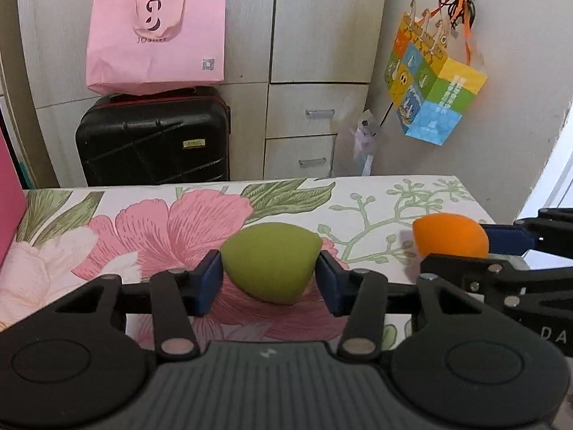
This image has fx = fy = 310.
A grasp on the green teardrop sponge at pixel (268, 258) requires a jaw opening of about 4.4 centimeters.
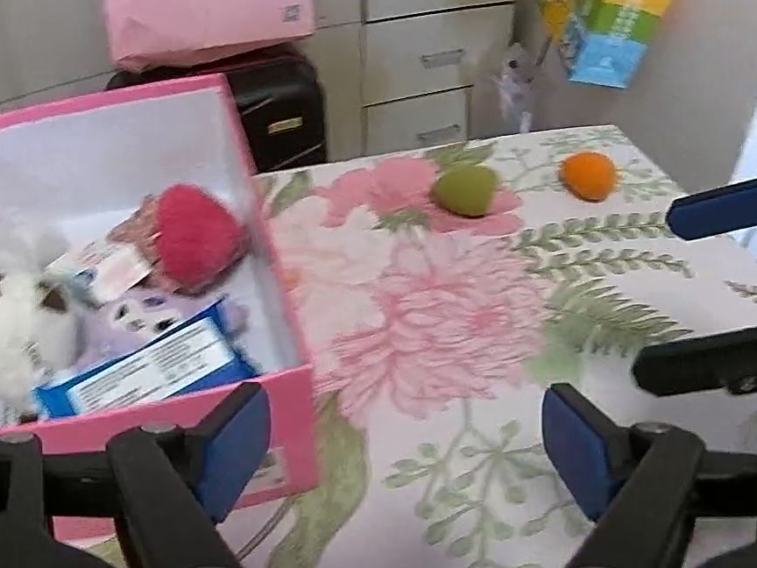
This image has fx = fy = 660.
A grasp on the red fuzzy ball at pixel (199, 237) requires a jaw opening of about 6.4 centimeters.
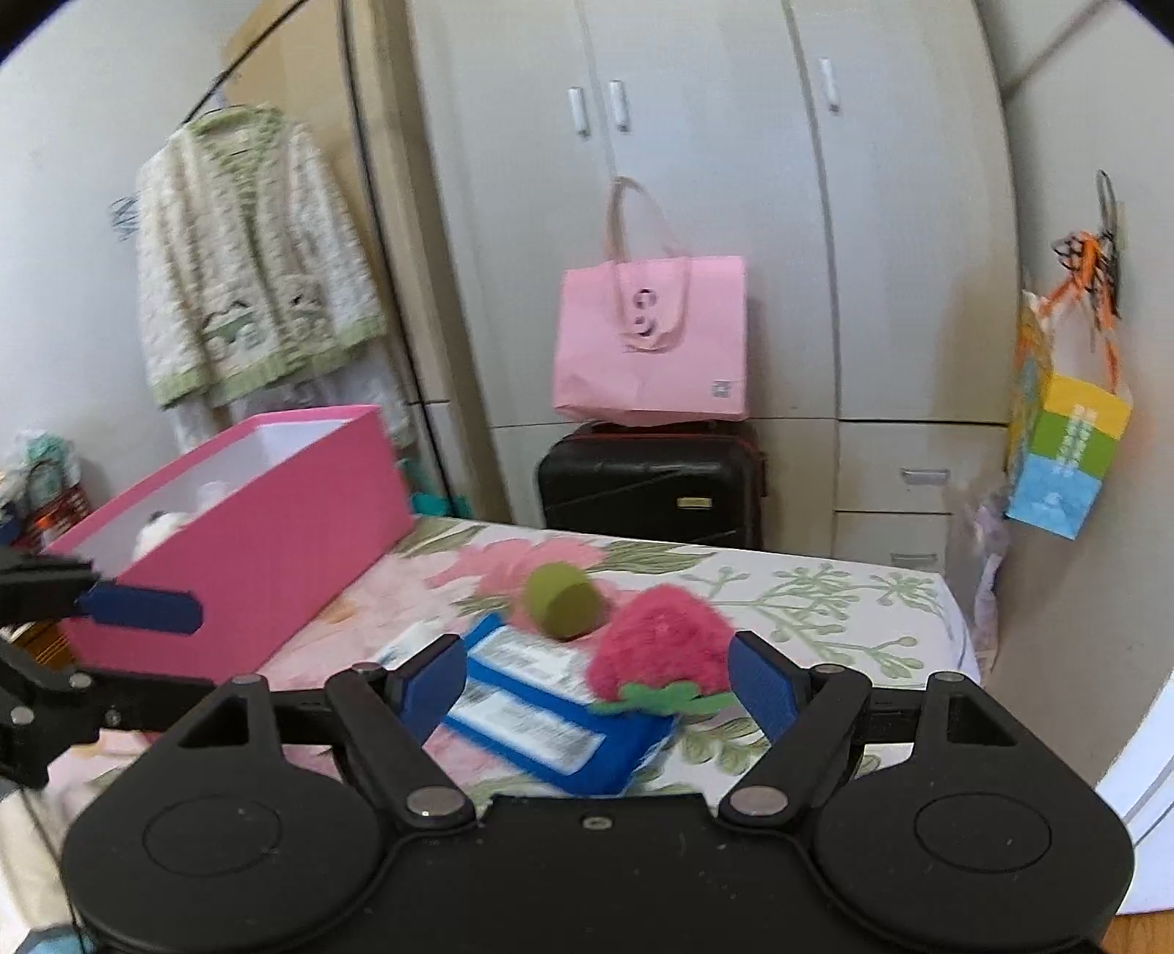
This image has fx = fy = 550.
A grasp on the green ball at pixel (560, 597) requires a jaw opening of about 3.6 centimeters.
